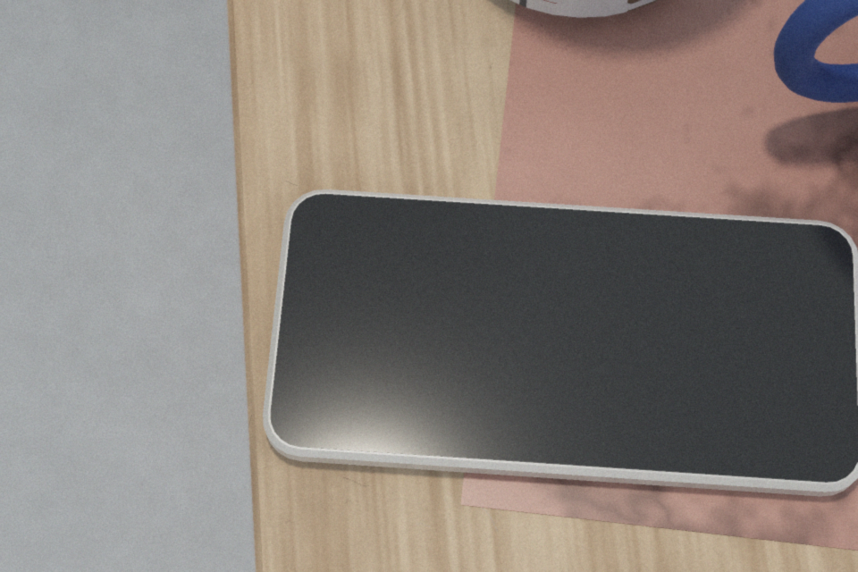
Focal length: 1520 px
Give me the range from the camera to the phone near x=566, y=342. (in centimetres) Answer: Around 38.4 cm.
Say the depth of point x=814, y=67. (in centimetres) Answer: It's 37.8 cm away.
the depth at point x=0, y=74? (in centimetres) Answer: It's roughly 121.6 cm from the lens.
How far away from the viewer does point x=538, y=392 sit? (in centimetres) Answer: The depth is 37.9 cm.
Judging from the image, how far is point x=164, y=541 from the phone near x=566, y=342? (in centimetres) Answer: That's roughly 75.4 cm.
